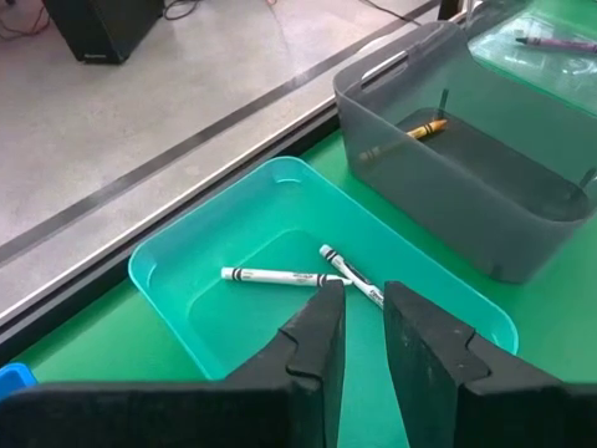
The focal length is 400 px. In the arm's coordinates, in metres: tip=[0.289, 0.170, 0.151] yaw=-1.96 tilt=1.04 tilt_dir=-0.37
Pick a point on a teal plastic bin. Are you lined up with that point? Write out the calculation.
Teal plastic bin: pixel (281, 213)
Spot straight below the gripper: (357, 434)
Gap right in the picture: about -0.049 m
Gap up in the picture: about 0.144 m
Picture right, in the arm's axes = (cos(yaw), sin(yaw)) = (cos(-1.96), sin(-1.96)) = (-0.379, -0.925)
Picture up, in the arm's axes = (-sin(yaw), cos(yaw)) = (0.925, -0.379)
Move = gap right * picture right + gap up * picture up = -0.049 * (-0.379, -0.925) + 0.144 * (0.925, -0.379) = (0.152, -0.009) m
Target = tip + move = (0.289, 0.170) + (0.152, -0.009) = (0.441, 0.161) m
Distance to move = sqrt(0.152^2 + (-0.009)^2) = 0.152 m
Lined up (within 0.02 m)? 0.152 >= 0.02, so no
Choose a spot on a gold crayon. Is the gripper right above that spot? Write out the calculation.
Gold crayon: pixel (433, 126)
Spot straight below the gripper: (357, 434)
Gap right in the picture: about 0.080 m
Gap up in the picture: about 0.247 m
Picture right, in the arm's axes = (cos(yaw), sin(yaw)) = (cos(-1.96), sin(-1.96)) = (-0.379, -0.925)
Picture up, in the arm's axes = (-sin(yaw), cos(yaw)) = (0.925, -0.379)
Move = gap right * picture right + gap up * picture up = 0.080 * (-0.379, -0.925) + 0.247 * (0.925, -0.379) = (0.198, -0.168) m
Target = tip + move = (0.289, 0.170) + (0.198, -0.168) = (0.487, 0.002) m
Distance to move = sqrt(0.198^2 + (-0.168)^2) = 0.260 m
Lined up (within 0.02 m)? 0.260 >= 0.02, so no
